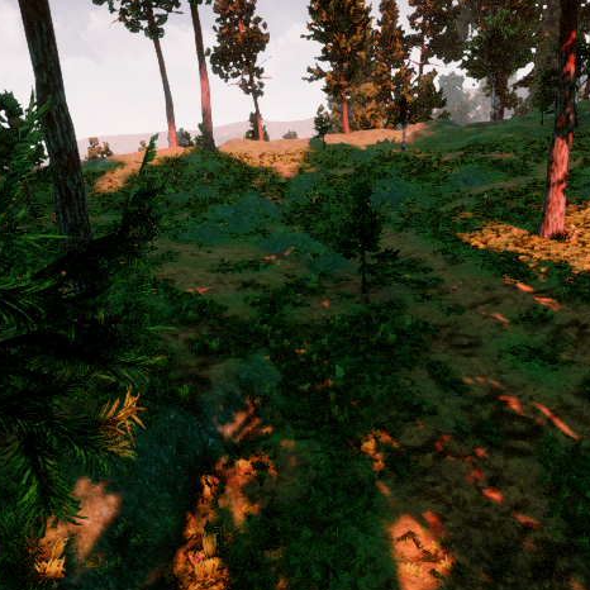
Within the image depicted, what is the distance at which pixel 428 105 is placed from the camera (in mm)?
52868

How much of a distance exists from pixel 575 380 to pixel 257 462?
264 inches

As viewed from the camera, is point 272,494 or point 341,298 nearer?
point 272,494

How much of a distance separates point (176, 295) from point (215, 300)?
1222 mm

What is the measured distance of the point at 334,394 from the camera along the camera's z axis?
854 cm

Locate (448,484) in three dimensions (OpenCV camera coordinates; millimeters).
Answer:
(2319, 2861, 6519)

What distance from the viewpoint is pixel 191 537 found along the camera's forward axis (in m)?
5.80

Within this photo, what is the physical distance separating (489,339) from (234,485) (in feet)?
23.7

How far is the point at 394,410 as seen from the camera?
26.0 feet

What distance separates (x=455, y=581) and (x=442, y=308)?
26.1 feet

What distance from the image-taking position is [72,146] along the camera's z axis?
7254 millimetres

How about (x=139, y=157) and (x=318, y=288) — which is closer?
(x=318, y=288)

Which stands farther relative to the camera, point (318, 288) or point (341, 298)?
point (318, 288)

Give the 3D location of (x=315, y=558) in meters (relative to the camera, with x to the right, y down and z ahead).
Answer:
(0.25, 3.39, 5.46)

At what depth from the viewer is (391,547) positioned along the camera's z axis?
18.1 feet

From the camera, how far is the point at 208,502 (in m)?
6.38

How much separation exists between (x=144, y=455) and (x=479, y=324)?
8.91 meters

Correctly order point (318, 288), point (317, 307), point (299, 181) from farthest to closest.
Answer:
point (299, 181)
point (318, 288)
point (317, 307)

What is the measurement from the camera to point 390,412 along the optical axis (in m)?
8.00

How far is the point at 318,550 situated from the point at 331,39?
50808mm

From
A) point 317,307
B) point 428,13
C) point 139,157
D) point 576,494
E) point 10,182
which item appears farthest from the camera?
point 428,13

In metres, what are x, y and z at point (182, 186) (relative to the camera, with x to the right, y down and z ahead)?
(-7.34, -7.10, 25.56)

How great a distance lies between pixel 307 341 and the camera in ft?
35.4
